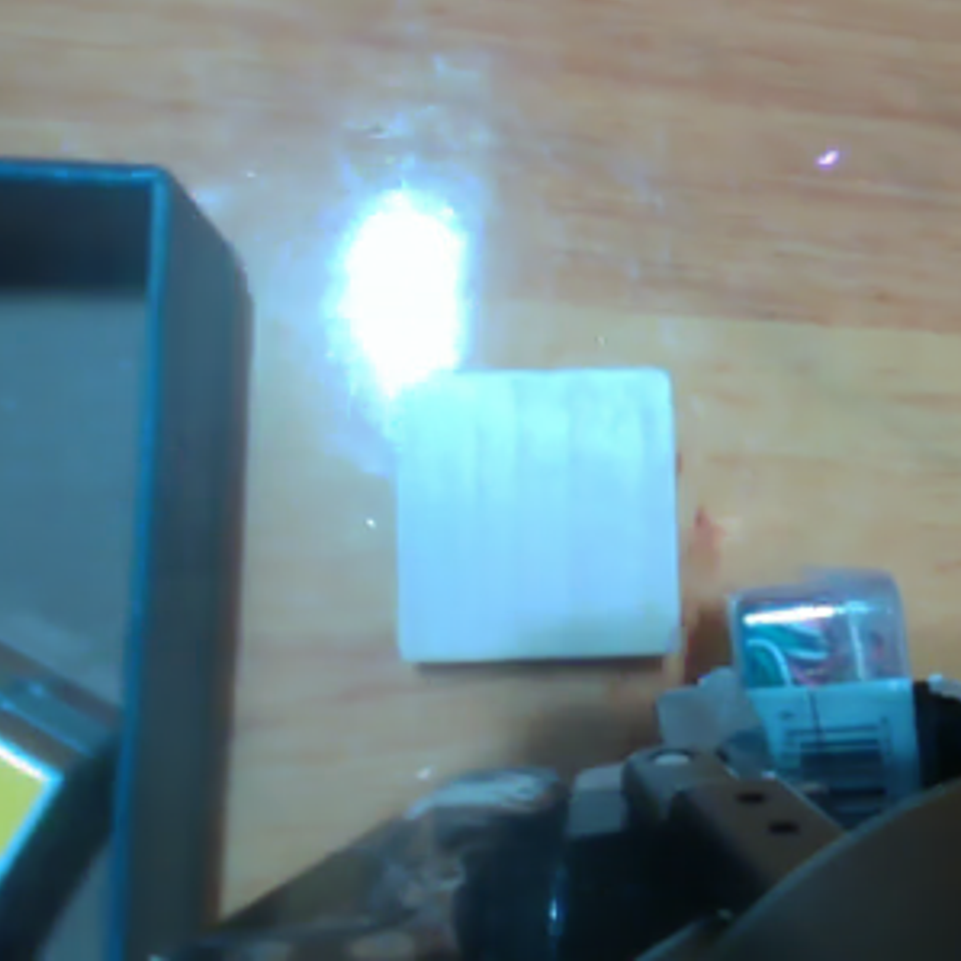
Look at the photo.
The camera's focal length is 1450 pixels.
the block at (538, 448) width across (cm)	5
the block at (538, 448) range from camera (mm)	249
